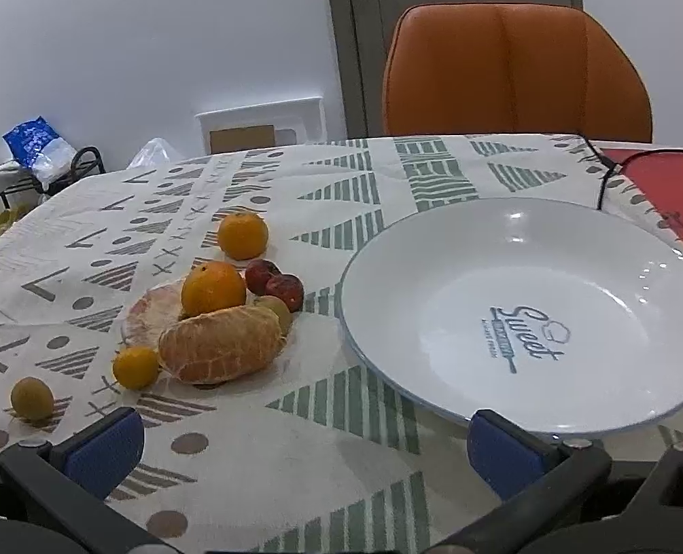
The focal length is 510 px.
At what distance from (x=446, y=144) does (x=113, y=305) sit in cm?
39.4

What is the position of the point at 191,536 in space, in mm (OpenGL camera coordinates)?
(-60, -107, -182)

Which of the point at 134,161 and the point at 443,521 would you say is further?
the point at 134,161

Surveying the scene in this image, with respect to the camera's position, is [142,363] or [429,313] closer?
[142,363]

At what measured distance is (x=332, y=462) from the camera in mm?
212

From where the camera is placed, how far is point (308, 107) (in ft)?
5.639

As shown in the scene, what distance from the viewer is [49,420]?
0.246 m

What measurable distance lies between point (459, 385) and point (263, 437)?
0.319ft

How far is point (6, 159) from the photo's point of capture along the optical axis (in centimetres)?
187.0

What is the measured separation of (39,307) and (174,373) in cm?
17.7

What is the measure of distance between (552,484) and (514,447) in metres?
0.031

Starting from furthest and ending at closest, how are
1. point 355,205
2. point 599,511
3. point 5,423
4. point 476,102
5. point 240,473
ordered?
point 476,102 > point 355,205 > point 5,423 > point 240,473 > point 599,511

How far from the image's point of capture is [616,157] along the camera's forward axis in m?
0.501

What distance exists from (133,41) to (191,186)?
57.82 inches

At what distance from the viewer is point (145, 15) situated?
1.566 m

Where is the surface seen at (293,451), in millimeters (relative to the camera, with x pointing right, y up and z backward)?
(-21, -79, -220)

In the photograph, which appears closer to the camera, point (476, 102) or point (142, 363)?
point (142, 363)

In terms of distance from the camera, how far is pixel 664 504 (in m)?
0.065

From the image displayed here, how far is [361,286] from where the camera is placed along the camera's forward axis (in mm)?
274

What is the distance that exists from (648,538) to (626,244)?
27.4 cm

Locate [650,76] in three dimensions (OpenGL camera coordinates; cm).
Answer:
(85.6, 55.0, -112.2)

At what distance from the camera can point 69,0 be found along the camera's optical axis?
1.518 metres

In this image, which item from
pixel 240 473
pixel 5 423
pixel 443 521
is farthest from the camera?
pixel 5 423
